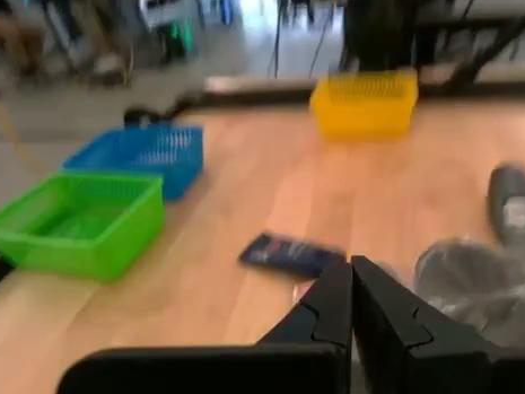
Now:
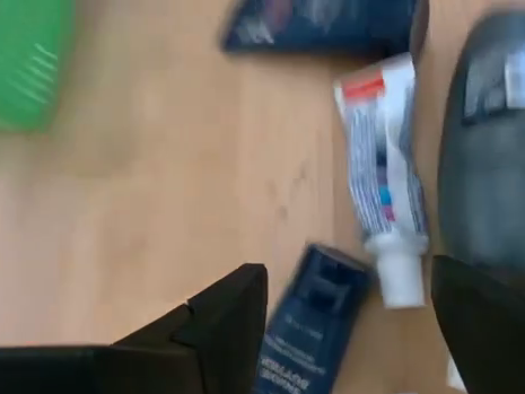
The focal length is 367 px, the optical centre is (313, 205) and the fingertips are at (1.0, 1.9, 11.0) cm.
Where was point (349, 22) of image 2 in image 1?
[305, 257]
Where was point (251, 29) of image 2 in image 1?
[258, 253]
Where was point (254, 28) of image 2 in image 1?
[261, 253]
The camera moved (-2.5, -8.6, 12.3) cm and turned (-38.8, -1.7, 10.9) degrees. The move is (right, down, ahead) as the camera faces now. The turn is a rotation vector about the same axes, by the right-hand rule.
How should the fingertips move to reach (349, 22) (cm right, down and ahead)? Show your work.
In image 1: (305, 257)
Lens distortion: small
With the camera's turn undone = (305, 257) rotated by (38.8, 1.7, -10.9) degrees = (300, -12)
Parallax in x = 300 − 349 = -49 px
Pixels from centre = 300 − 313 = -13 px
Depth = (focal length × move right − pixels from centre × move ahead) ÷ parallax = (367 × (-2.5) − (-13) × 12.3) ÷ (-49) = (-917.5 − (-159.9)) ÷ (-49) = -757.6 ÷ (-49) = 15.5 cm
Right of the camera = (x − centre x) × depth ÷ focal length = (349 − 313) × 15.5 ÷ 367 = 1.5 cm
Down from the camera = (y − centre y) × depth ÷ focal length = (22 − 205) × 15.5 ÷ 367 = -7.7 cm
From the fingertips = (right, down, depth) − fingertips = (1.5, -7.7, 15.5) − (1.0, 1.9, 11.0) = (0.5, -9.6, 4.5) cm
Would the fingertips close on that exact spot? no
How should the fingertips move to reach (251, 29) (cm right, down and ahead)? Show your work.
In image 1: (258, 253)
Lens distortion: small
With the camera's turn undone = (258, 253) rotated by (38.8, 1.7, -10.9) degrees = (247, -5)
Parallax in y = -5 − 29 = -34 px
Pixels from centre = -5 − 205 = -210 px
Depth = (focal length × move down − pixels from centre × move ahead) ÷ parallax = (367 × (-8.6) − (-210) × 12.3) ÷ (-34) = (-3156.2 − (-2583)) ÷ (-34) = -573.2 ÷ (-34) = 16.9 cm
Right of the camera = (x − centre x) × depth ÷ focal length = (251 − 313) × 16.9 ÷ 367 = -2.9 cm
Down from the camera = (y − centre y) × depth ÷ focal length = (29 − 205) × 16.9 ÷ 367 = -8.1 cm
From the fingertips = (right, down, depth) − fingertips = (-2.9, -8.1, 16.9) − (1.0, 1.9, 11.0) = (-3.9, -10.0, 5.9) cm
Would the fingertips close on that exact spot? no
